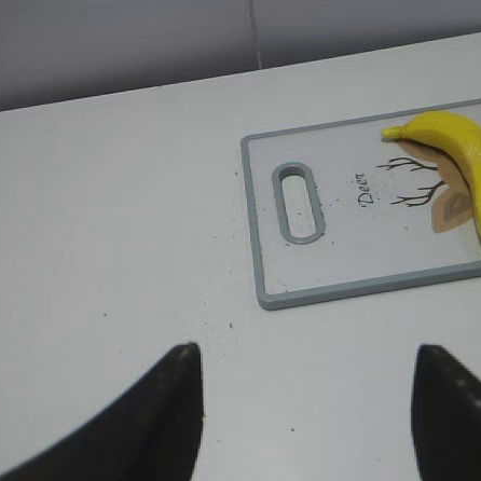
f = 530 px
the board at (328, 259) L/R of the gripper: Right
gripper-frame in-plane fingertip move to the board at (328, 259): Right 0.021 meters; down 0.093 meters
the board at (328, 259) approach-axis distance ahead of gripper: 0.303 meters
